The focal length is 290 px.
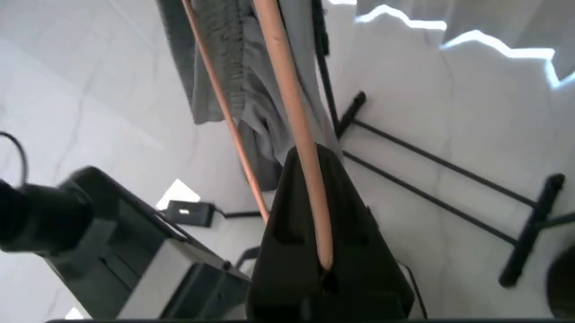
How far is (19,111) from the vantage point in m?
1.70

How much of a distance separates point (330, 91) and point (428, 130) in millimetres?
454

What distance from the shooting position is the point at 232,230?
1165 millimetres

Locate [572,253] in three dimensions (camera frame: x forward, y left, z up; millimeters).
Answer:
(801, -805, -254)

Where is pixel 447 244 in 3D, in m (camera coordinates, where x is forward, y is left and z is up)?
(0.958, -0.540, -0.273)

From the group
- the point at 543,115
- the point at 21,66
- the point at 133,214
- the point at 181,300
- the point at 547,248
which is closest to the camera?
the point at 181,300

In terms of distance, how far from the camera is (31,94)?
5.622 ft

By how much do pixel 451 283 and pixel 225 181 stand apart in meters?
0.90

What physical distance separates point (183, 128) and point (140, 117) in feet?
0.88

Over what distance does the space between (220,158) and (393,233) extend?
76.6 centimetres

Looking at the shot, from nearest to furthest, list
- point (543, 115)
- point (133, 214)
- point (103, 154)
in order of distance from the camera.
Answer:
point (133, 214) → point (543, 115) → point (103, 154)

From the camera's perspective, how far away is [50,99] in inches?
65.37

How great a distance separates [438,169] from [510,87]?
42.5 centimetres

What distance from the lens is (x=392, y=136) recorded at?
112.6 centimetres

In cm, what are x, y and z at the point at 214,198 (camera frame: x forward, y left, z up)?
(122.8, 30.2, -15.2)

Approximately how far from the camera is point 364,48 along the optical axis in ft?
4.30

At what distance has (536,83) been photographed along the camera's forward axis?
1054mm

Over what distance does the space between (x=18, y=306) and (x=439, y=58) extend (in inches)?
86.17

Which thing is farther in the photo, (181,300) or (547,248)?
(547,248)

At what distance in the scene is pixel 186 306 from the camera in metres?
0.35

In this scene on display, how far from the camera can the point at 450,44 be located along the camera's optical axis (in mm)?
1197

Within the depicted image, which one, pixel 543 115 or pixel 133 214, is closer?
pixel 133 214
